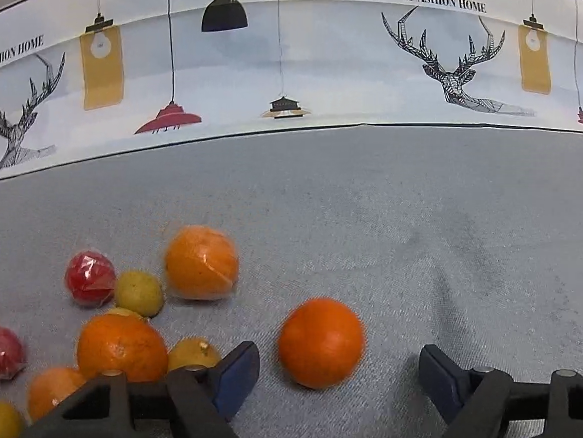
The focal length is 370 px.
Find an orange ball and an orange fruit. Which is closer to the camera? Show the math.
Orange ball: at (201, 260), depth ~ 16.7 cm
Orange fruit: at (320, 342), depth ~ 12.4 cm
Depths: 12.4 < 16.7
Closer to the camera: orange fruit
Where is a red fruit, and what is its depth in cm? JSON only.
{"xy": [90, 276], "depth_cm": 16.5}
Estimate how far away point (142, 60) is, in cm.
36.1
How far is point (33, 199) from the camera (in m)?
0.257
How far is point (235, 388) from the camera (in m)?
0.105
